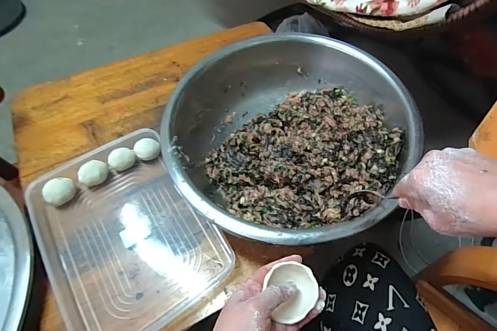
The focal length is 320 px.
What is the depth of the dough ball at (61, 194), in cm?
51.2
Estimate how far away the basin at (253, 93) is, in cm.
53.4
